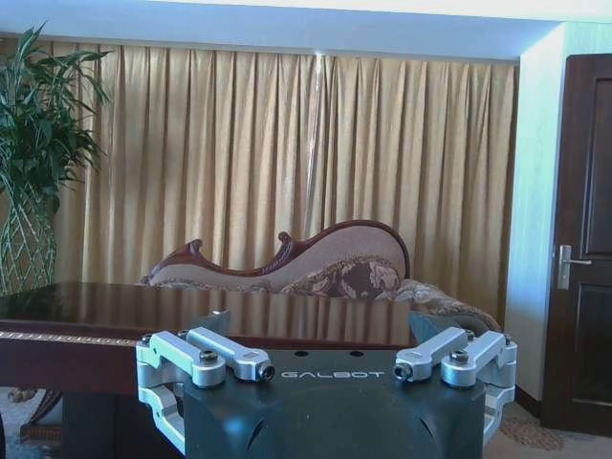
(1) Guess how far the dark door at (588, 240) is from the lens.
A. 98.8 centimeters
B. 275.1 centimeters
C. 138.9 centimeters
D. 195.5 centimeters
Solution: D
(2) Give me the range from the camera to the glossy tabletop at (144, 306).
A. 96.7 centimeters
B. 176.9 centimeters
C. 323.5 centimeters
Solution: A
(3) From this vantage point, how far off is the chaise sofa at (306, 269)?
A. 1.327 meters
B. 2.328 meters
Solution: B
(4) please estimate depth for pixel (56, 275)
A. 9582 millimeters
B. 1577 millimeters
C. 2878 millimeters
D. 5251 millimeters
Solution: C
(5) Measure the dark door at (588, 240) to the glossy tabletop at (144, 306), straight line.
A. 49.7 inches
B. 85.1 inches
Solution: B
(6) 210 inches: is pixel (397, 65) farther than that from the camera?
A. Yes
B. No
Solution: B
